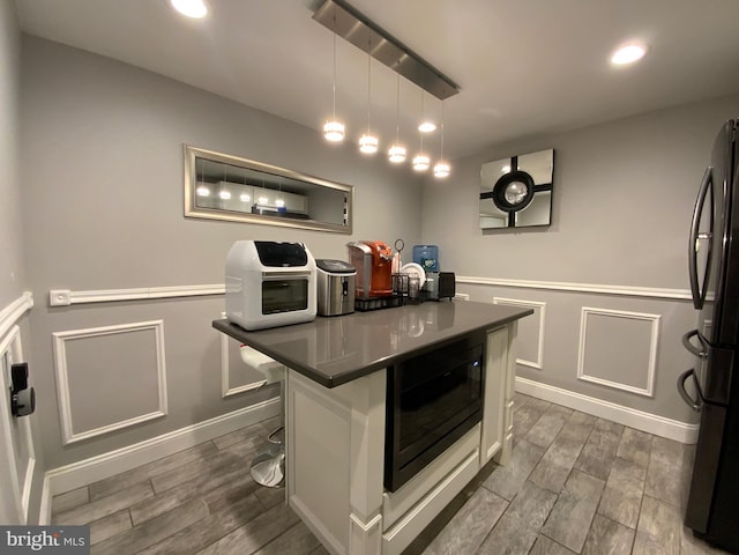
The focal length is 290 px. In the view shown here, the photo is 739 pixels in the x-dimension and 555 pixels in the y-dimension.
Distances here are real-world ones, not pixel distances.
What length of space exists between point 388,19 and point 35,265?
2.11 m

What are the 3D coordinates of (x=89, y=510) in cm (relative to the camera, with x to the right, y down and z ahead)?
(-140, 117, 147)

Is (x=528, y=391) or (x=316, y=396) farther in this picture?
(x=528, y=391)

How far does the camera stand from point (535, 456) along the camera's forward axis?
6.34 ft

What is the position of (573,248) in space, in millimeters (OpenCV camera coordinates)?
(1761, -254, 2533)

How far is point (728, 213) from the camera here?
1.23 metres

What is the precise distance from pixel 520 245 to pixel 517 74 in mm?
1520

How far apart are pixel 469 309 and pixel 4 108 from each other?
223 centimetres

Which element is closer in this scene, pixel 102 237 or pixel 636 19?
pixel 636 19

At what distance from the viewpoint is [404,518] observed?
118 cm

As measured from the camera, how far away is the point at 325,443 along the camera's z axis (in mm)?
1175

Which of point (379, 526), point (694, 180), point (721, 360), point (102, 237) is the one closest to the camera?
point (379, 526)

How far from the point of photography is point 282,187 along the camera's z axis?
93.6 inches

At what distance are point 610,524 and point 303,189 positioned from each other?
2.83 m

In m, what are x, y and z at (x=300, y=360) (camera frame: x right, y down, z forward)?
(-0.21, 0.25, 0.90)

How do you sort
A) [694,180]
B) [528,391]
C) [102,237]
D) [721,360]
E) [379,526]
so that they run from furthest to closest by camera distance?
[528,391], [694,180], [102,237], [721,360], [379,526]

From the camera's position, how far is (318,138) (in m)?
2.58

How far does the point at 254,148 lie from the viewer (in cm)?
221

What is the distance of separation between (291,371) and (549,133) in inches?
113

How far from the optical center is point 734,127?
4.17ft

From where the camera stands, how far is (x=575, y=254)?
252 centimetres

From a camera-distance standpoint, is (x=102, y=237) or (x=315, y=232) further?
(x=315, y=232)

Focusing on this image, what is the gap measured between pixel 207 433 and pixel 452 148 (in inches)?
129
